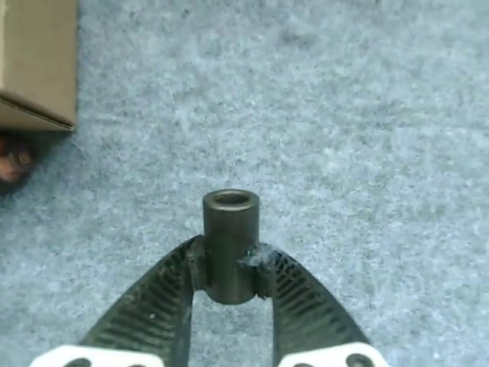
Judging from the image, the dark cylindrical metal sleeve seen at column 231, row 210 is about 1.5 inches long.
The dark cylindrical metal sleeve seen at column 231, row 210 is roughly 0.6 inches across.
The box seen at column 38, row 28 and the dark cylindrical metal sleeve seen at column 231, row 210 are 3.9 inches apart.
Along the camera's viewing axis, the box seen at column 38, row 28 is 5.0 inches out.
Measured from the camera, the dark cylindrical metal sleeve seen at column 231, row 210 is 4.0 inches away.
